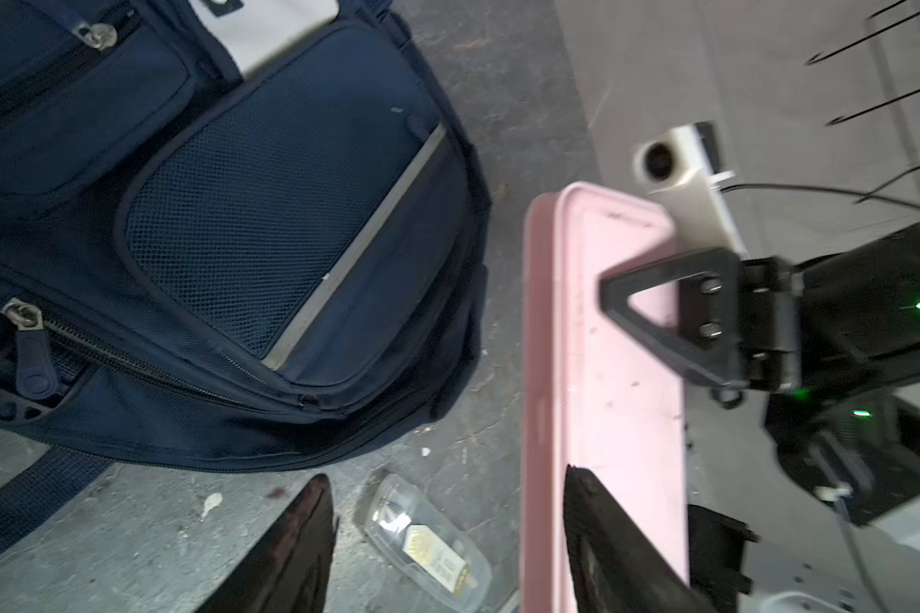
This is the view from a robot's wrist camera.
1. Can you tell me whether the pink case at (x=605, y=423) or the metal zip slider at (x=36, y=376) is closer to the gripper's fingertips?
pink case
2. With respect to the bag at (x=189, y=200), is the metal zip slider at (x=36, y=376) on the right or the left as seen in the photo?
left
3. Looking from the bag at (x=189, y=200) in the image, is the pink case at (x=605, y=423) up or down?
down
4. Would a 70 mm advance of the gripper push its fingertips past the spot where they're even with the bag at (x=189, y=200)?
no
